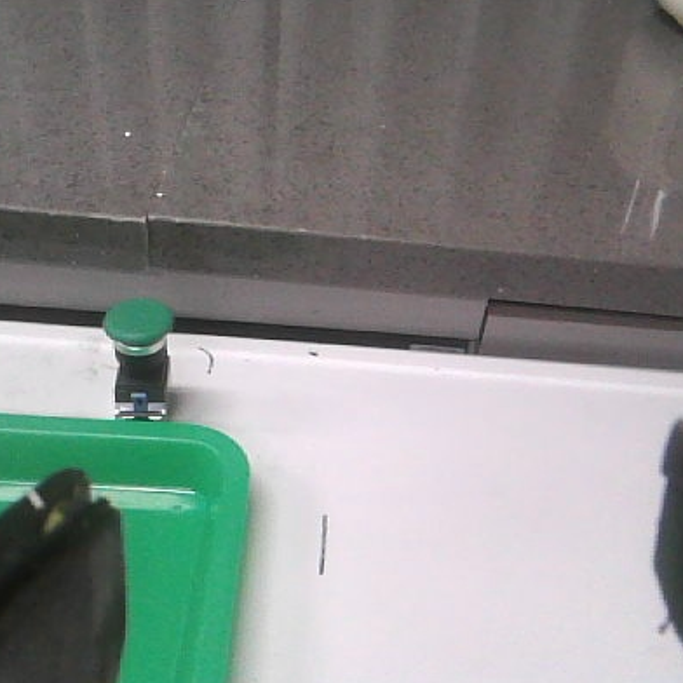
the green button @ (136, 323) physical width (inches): 1.5
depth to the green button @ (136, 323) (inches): 19.0
